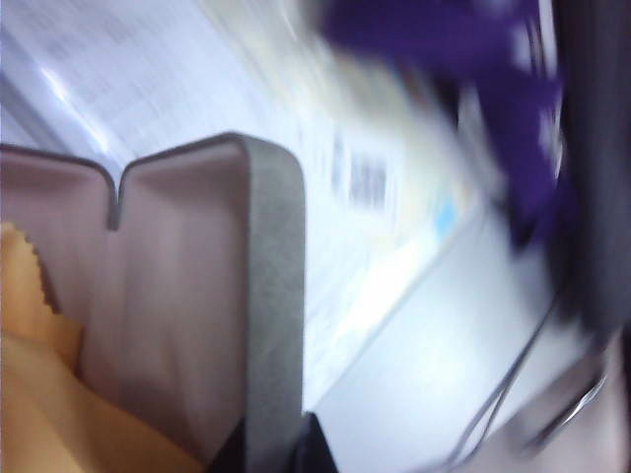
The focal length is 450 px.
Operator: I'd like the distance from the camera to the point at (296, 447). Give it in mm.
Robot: ~81 millimetres.
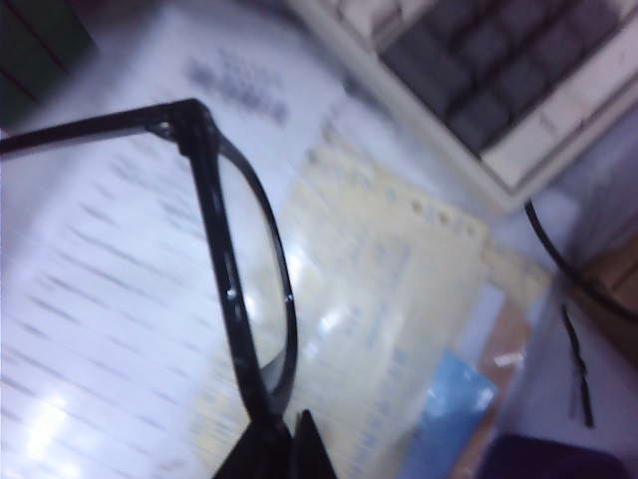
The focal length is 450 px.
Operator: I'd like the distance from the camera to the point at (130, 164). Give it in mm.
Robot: ~196 millimetres.
